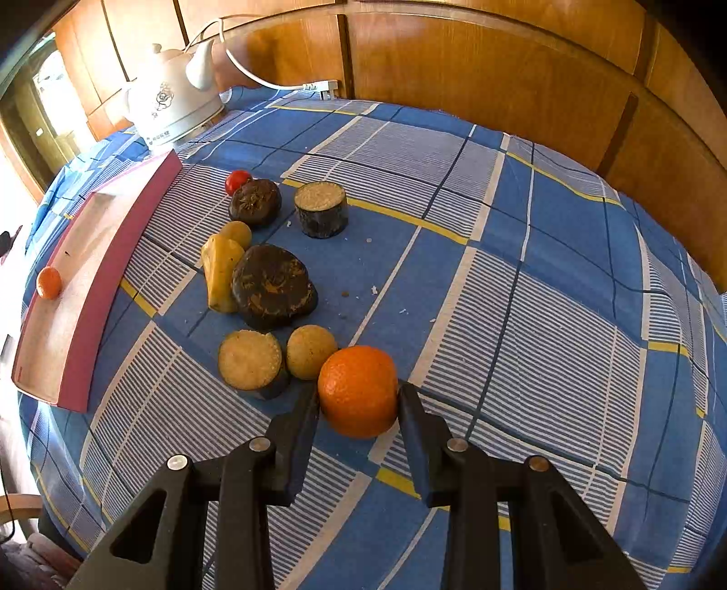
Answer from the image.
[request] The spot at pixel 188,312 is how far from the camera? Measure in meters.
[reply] 0.164 meters
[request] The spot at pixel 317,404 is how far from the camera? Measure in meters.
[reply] 0.111 meters
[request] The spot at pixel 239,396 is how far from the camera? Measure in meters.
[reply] 0.139 meters
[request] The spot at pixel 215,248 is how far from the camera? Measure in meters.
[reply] 0.143 meters
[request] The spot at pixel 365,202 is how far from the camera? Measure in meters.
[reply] 0.201 meters
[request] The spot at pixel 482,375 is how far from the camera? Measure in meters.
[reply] 0.137 meters
